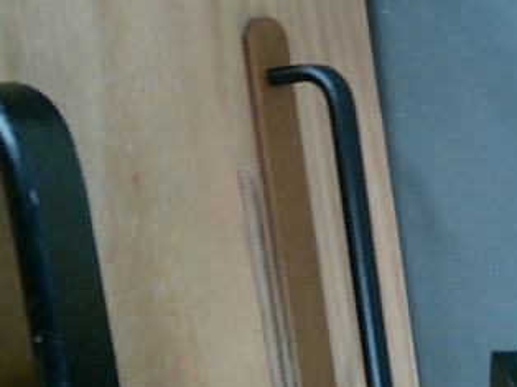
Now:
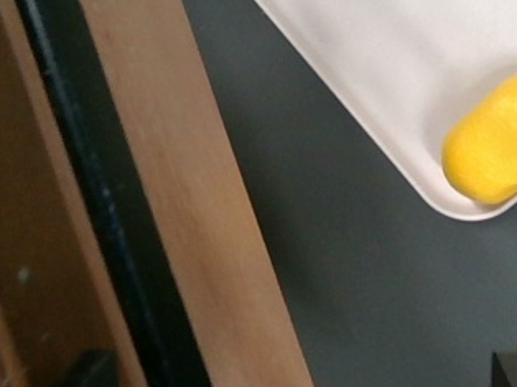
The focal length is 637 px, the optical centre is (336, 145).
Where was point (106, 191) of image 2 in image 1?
moved
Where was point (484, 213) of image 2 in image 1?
out of view
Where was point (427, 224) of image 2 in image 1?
out of view
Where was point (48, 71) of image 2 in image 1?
moved
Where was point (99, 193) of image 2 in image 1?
moved
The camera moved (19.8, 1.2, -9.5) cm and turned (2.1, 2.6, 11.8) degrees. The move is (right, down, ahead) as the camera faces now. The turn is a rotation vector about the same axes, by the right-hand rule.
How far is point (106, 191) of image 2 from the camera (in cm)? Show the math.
Same point in image 1: it moved, so can't triangulate
Depth ≈ 13.5 cm
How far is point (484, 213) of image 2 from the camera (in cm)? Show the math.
Same point in image 1: out of view, so can't triangulate
Depth ≈ 36.9 cm
